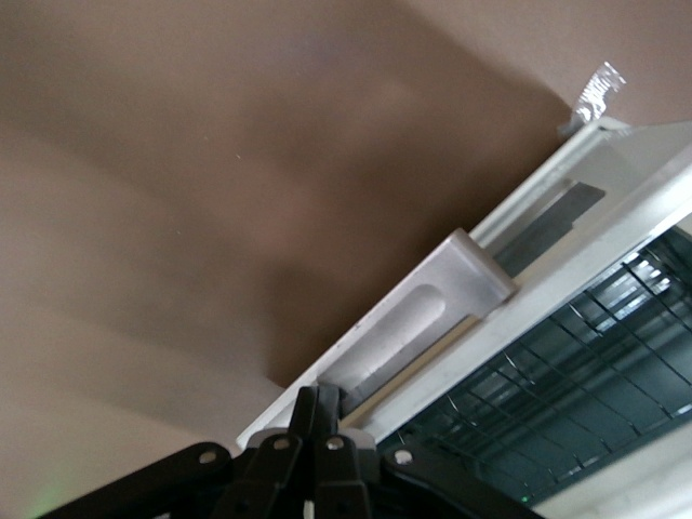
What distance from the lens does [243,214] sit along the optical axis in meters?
0.286

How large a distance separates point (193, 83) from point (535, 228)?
0.223m

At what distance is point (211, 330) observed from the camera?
341mm

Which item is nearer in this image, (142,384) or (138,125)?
(138,125)

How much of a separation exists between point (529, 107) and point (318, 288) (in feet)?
0.637

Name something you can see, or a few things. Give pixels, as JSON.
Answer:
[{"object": "oven door", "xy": [606, 205]}]

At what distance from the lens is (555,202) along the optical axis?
0.819 feet

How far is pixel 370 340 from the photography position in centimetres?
16.7

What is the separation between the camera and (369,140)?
26.5 cm

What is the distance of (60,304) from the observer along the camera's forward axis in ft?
1.024

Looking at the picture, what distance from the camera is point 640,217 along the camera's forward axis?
0.132m

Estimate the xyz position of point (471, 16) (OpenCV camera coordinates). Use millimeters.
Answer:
(68, -137, 232)

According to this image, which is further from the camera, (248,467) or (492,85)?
(492,85)

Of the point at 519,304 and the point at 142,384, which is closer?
the point at 519,304

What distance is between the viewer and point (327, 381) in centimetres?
17.7

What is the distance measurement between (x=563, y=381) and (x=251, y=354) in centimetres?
24.2

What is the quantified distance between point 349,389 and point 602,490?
0.322 feet

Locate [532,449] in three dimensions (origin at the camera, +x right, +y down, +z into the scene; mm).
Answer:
(115, 120, 261)
